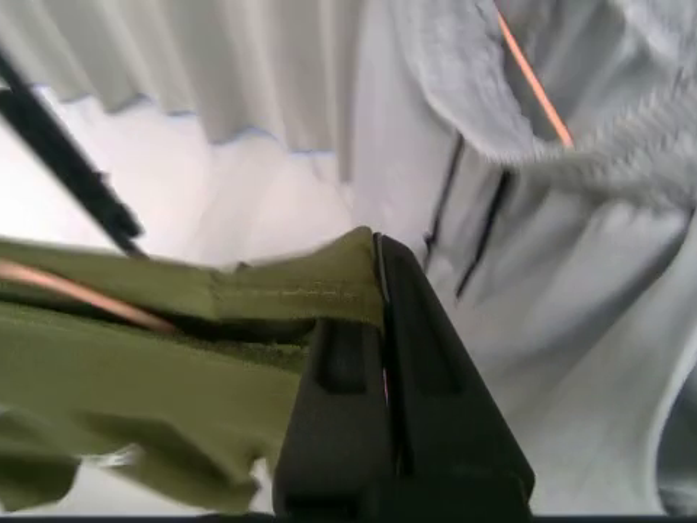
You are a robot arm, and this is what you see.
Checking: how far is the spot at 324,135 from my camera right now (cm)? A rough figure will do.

134 cm.

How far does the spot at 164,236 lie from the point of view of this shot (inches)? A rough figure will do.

51 in.

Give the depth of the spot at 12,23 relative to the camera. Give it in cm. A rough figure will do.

128 cm.

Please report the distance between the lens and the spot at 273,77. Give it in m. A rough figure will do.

1.16 m.

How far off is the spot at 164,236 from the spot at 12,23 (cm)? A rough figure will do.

74 cm.

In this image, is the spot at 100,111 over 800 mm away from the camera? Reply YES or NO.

YES.

